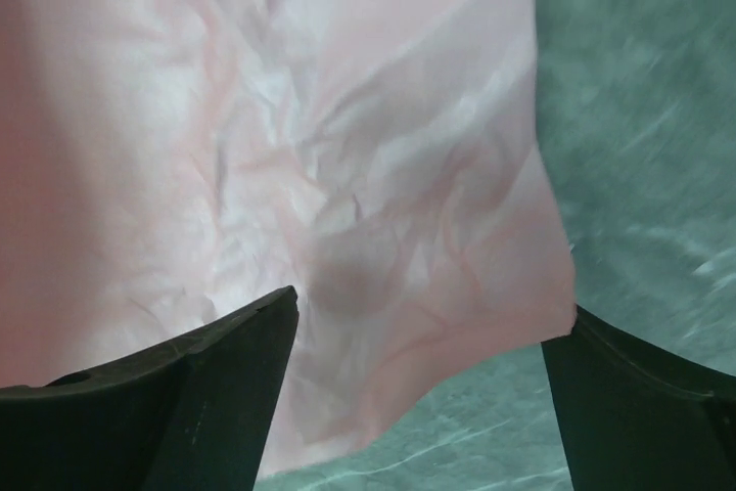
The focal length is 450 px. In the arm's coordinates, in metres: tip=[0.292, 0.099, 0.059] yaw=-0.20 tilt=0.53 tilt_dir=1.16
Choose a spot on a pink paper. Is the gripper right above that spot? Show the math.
Pink paper: at (250, 147)
Going straight down, the gripper lands at: (407, 255)
Offset right in the image ≈ -0.056 m
Offset up in the image ≈ 0.046 m
Image right, in the arm's axes = (cos(yaw), sin(yaw)) = (cos(-0.20), sin(-0.20)) = (0.980, -0.199)
Image up, in the arm's axes = (-sin(yaw), cos(yaw)) = (0.199, 0.980)
Move = offset right × image right + offset up × image up = -0.056 × (0.980, -0.199) + 0.046 × (0.199, 0.980) = (-0.046, 0.056) m
New position = tip + move = (0.292, 0.099) + (-0.046, 0.056) = (0.246, 0.155) m
Distance to move = √((-0.046)² + 0.056²) = 0.072 m
Lined up (within 0.02 m)? 0.072 ≥ 0.02, so no
